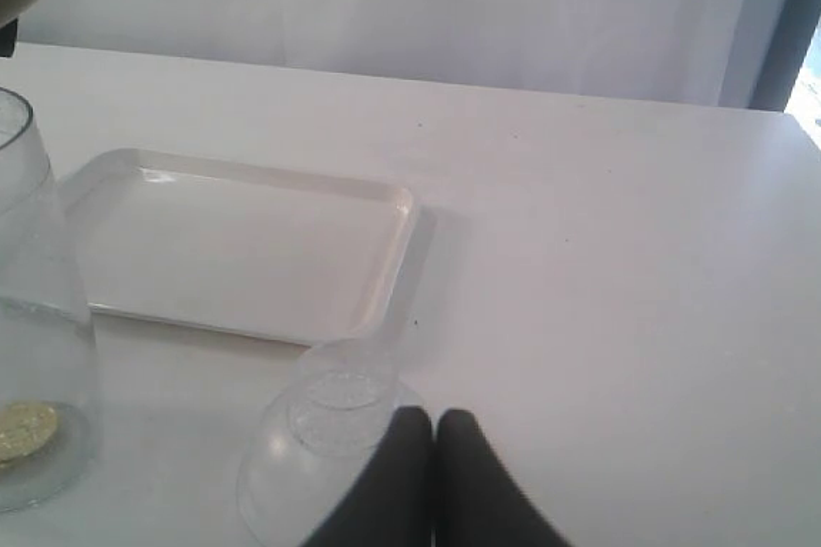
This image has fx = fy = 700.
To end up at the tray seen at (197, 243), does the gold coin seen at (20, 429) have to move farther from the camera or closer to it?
Farther
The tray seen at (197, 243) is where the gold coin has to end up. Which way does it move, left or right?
Right
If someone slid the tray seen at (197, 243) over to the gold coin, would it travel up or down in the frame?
Down
